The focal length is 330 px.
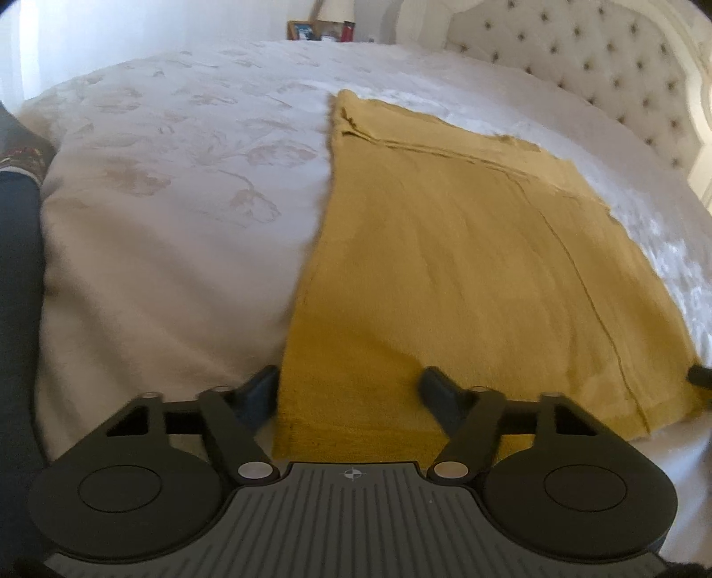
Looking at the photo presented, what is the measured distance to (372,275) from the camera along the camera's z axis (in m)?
0.182

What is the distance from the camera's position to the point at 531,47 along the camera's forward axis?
94.0 cm

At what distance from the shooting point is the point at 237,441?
7.5 cm

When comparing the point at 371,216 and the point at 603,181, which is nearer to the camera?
the point at 371,216

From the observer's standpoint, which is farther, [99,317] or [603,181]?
[603,181]

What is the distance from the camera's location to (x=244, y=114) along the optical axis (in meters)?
0.331

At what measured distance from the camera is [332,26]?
1.244m

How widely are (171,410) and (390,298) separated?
12.0 centimetres

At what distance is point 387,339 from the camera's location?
0.512 feet

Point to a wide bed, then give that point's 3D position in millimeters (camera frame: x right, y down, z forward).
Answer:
[177,231], at (-106, -47, 185)

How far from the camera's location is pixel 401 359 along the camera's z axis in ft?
0.495

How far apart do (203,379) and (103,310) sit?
0.240ft

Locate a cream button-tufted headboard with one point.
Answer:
(600, 75)

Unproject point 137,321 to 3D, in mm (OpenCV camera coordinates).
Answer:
(-104, 7, 142)

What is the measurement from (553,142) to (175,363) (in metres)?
0.778

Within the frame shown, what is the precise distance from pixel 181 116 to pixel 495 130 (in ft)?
1.571

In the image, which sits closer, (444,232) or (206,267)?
(206,267)

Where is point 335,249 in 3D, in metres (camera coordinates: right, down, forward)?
(-0.009, -0.033, 0.192)

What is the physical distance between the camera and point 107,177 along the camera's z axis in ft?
0.708
